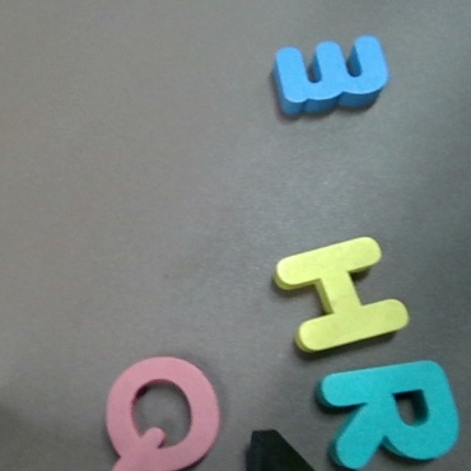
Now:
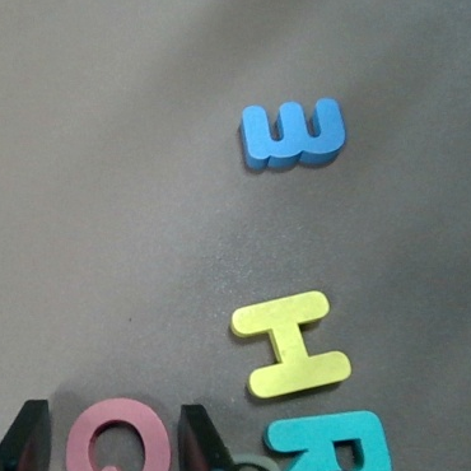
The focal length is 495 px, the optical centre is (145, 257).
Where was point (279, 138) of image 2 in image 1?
[317, 79]
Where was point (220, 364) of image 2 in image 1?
[266, 319]
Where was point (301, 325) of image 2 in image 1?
[351, 273]
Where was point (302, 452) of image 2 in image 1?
[360, 406]
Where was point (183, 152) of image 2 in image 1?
[214, 100]
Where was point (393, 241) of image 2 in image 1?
[445, 183]
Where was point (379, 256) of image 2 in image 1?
[430, 199]
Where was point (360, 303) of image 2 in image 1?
[413, 249]
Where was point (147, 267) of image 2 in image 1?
[181, 221]
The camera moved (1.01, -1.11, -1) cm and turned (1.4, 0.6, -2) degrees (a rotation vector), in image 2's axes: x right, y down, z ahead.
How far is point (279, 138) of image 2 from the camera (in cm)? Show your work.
Match in image 1: (317, 79)
Lens distortion: small
Corrected for the turn = (317, 79) rotated by (-1.4, -0.6, 2) degrees = (316, 99)
Disparity in y = 99 - 138 = -39 px
Pixels from centre = 99 - 257 = -158 px
Depth = (focal length * move down - pixels from centre * move ahead) / disparity = (495 * (-1.11) - (-158) * (-1)) / (-39) = (-549.45 - 158) / (-39) = -707.45 / (-39) = 18.1 cm
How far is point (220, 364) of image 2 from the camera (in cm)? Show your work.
Match in image 1: (266, 319)
Lens distortion: small
Corrected for the turn = (266, 319) rotated by (-1.4, -0.6, 2) degrees = (258, 335)
Disparity in x = 258 - 220 = 38 px
Pixels from centre = 258 - 145 = 113 px
Depth = (focal length * move right - pixels from centre * move ahead) / disparity = (495 * 1.01 - 113 * (-1)) / 38 = (499.95 - (-113)) / 38 = 612.95 / 38 = 16.1 cm
